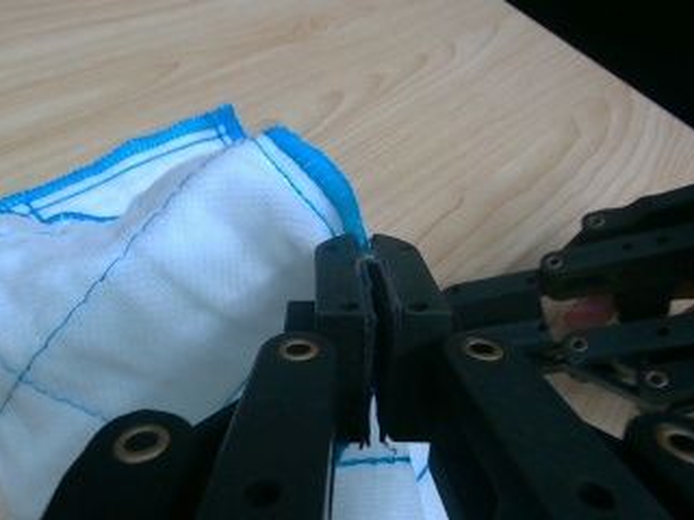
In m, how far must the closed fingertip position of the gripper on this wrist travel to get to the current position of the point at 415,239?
0.116

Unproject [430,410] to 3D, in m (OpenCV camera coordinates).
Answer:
(0.014, 0.026, 0.081)

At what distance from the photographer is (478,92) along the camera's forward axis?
12.32 inches

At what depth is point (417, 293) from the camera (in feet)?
0.281

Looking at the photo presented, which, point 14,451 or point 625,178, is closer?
point 14,451

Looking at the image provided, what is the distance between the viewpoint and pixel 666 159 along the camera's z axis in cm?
32.9

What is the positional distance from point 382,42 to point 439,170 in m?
0.117

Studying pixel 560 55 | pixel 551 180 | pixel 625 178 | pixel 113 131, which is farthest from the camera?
pixel 560 55

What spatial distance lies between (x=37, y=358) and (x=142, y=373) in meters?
0.029

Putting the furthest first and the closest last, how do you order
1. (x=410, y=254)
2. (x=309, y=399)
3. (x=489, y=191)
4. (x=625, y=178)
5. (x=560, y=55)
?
1. (x=560, y=55)
2. (x=625, y=178)
3. (x=489, y=191)
4. (x=410, y=254)
5. (x=309, y=399)

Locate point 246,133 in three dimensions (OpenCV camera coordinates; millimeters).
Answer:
(-49, -61, 225)

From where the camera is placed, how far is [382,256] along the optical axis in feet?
0.328

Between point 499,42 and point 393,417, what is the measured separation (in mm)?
355

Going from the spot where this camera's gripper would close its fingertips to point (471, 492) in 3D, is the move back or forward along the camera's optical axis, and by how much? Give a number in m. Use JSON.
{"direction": "back", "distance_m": 0.048}

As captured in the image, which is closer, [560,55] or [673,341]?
[673,341]

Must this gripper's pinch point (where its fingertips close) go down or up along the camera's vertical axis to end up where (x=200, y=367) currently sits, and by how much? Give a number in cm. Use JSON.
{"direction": "down", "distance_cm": 2.5}

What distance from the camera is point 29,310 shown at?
135 millimetres

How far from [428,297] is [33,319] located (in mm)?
118

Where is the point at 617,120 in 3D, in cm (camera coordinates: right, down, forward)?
(18.9, -9.8, 34.0)

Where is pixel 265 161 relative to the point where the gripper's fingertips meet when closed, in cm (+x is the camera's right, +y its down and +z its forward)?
(-2.7, -3.6, 2.2)

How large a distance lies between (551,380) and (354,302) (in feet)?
0.498

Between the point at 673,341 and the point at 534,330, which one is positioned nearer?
the point at 673,341

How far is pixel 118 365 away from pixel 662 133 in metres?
0.380

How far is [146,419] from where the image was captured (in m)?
0.060

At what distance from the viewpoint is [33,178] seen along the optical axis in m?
0.187

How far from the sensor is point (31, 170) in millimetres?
189

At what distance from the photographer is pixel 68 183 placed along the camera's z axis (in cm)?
18.8
